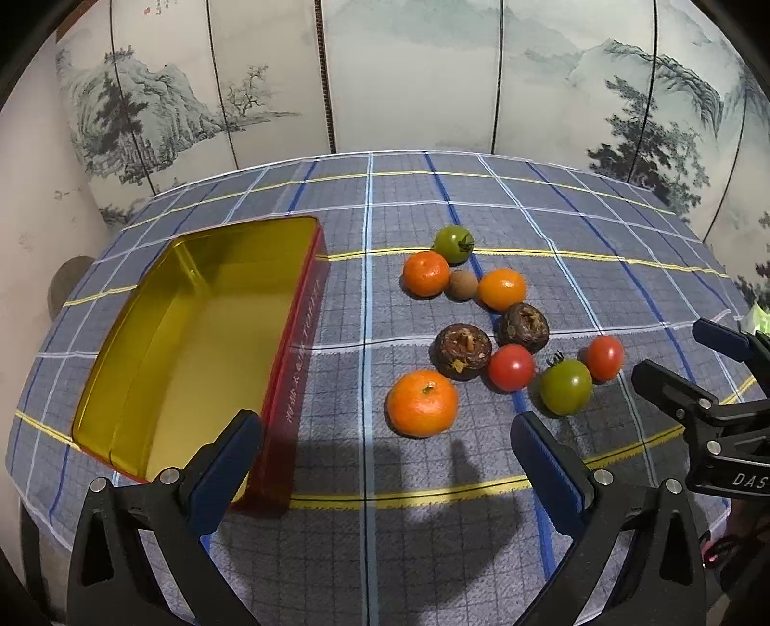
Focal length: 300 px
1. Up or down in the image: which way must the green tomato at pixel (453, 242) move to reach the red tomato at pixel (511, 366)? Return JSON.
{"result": "down"}
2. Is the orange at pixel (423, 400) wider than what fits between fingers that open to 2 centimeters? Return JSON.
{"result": true}
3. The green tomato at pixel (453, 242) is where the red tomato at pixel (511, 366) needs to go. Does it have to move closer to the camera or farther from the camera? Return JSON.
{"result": "farther"}
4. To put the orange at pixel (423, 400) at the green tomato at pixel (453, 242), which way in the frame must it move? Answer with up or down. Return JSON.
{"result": "up"}
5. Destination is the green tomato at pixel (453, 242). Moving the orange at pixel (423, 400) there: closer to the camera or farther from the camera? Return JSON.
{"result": "farther"}
